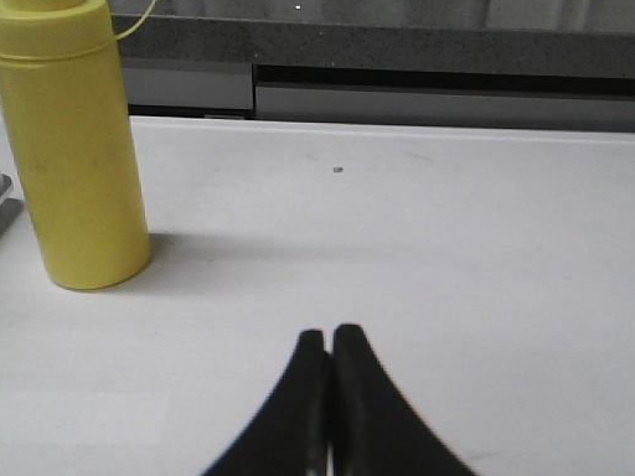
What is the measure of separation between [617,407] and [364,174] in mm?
260

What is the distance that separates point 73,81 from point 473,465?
0.848 ft

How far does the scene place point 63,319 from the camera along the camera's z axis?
351mm

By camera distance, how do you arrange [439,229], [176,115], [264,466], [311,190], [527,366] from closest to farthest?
[264,466], [527,366], [439,229], [311,190], [176,115]

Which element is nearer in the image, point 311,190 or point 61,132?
point 61,132

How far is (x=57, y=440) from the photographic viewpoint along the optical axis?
28.7cm

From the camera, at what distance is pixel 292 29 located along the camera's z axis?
1.710 ft

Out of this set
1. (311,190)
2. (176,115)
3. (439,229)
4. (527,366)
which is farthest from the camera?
(176,115)

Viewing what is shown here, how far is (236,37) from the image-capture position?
52.9 centimetres

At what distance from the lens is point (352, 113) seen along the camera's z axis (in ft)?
1.905

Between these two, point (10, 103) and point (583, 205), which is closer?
point (10, 103)

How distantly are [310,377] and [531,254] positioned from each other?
1.137 feet

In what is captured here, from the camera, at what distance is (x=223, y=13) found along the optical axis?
53.7 cm

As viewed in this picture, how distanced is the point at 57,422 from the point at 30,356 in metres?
0.050

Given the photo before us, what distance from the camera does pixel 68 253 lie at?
35.2cm

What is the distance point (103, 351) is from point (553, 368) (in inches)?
9.39

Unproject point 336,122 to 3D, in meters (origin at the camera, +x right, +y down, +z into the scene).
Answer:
(0.019, -0.113, 0.587)

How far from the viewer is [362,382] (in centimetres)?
9.2

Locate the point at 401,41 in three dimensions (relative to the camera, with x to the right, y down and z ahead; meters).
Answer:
(0.073, -0.170, 0.522)

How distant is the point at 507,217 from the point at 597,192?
3.48 inches

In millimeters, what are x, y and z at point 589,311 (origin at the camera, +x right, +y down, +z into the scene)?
(161, 43, 363)

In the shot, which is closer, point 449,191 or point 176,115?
point 449,191

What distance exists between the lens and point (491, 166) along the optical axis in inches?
20.08
